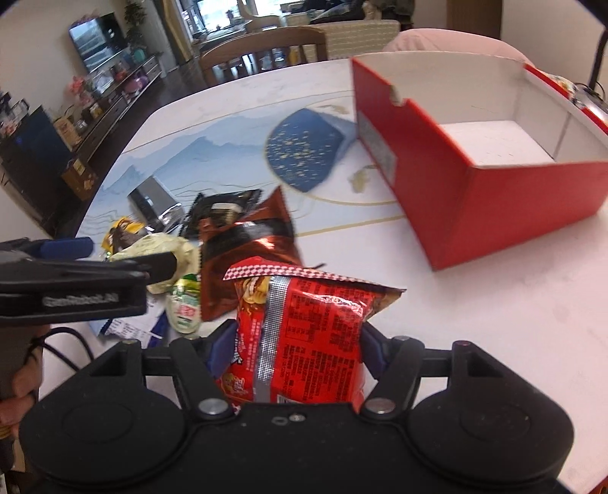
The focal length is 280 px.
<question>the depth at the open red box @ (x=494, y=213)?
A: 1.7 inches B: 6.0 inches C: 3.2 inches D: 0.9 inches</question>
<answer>B</answer>
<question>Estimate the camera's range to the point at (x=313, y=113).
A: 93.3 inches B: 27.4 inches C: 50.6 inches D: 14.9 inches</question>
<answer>D</answer>
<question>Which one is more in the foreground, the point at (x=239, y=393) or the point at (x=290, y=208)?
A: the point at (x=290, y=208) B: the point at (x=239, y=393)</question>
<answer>B</answer>
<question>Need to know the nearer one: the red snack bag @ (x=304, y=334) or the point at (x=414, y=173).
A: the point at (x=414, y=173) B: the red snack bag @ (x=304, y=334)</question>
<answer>B</answer>
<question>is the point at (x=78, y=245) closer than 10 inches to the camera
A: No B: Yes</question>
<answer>B</answer>
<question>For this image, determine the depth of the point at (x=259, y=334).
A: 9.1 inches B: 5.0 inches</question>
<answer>B</answer>
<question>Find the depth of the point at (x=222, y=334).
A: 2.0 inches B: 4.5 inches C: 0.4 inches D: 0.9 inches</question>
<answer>B</answer>
